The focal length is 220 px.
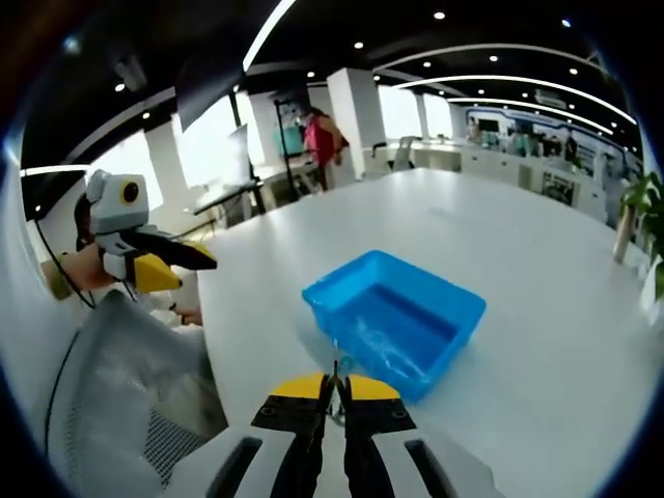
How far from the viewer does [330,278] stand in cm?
27.1

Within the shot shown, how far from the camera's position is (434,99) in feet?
14.161

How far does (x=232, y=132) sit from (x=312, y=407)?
100.6 cm

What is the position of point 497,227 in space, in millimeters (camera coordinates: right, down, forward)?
(384, -93, 408)

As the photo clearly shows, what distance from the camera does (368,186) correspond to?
0.856m

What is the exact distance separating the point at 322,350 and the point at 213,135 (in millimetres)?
4567

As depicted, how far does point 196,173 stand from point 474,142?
6.230 metres

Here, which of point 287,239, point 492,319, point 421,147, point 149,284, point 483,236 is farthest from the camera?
point 421,147

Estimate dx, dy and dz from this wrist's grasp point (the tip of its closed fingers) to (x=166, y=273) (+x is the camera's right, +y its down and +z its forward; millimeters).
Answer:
(-138, -57, 12)

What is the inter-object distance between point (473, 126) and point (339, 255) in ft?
18.818

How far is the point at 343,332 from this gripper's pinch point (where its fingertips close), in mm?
89

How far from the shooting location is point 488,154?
1811mm

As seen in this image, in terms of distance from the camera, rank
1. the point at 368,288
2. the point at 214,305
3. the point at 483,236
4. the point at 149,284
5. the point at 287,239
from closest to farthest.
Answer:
the point at 149,284, the point at 368,288, the point at 214,305, the point at 483,236, the point at 287,239

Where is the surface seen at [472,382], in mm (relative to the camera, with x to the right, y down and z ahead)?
(138, 115, 165)

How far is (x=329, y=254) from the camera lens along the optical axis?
0.425m

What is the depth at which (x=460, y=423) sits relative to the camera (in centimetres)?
13.5

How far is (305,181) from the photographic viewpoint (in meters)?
2.372

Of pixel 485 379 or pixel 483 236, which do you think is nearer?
pixel 485 379

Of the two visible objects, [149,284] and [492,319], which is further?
[492,319]

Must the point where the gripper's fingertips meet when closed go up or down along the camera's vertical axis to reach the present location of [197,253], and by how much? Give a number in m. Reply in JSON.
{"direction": "up", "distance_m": 0.075}

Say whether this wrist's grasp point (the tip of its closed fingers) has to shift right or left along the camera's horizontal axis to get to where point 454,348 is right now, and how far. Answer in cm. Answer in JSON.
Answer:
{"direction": "right", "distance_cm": 9.6}

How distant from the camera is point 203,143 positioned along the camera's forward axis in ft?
10.482

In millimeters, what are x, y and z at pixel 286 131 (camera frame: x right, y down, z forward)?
(-429, -1231, 1683)

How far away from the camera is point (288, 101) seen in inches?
58.06

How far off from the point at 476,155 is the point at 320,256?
8.598 feet

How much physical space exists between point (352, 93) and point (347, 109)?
0.349m

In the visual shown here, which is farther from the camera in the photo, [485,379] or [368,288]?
[368,288]
